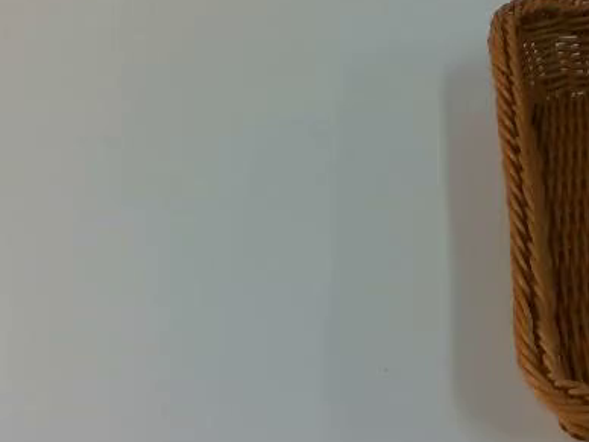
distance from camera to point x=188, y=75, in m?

about 0.651 metres

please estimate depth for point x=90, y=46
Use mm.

about 678 millimetres

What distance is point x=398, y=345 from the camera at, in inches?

about 19.1 inches

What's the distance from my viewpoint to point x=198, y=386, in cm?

about 47.6 centimetres

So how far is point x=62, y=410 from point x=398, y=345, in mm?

about 174 millimetres

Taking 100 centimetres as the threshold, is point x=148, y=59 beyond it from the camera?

no

